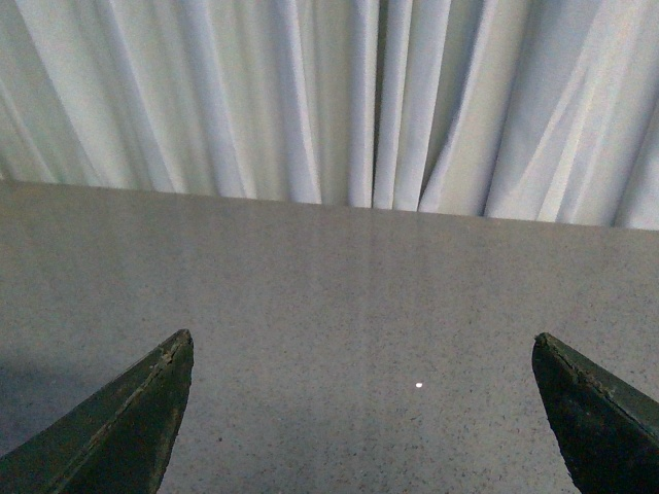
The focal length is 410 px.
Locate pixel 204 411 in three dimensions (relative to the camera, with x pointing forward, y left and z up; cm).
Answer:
(35.6, 11.0, -13.9)

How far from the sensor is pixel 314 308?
47.0cm

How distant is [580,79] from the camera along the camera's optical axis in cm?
48.1

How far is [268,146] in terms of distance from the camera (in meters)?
0.688

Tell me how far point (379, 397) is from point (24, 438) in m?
0.302

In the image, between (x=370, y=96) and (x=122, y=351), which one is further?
(x=370, y=96)

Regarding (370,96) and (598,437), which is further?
(370,96)

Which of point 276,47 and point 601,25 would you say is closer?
point 601,25

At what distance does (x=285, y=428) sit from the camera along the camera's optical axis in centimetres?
34.0

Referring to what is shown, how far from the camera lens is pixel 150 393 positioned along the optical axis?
3.08 inches

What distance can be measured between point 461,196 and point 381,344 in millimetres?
330

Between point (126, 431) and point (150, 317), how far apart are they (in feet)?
1.412

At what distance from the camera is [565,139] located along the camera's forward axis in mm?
528

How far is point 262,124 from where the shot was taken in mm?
670

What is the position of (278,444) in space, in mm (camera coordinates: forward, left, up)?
(328, 41, -155)

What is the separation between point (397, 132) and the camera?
1.929ft

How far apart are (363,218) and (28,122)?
656mm

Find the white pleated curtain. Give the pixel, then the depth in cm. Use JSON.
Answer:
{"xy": [360, 103], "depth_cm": 58.5}
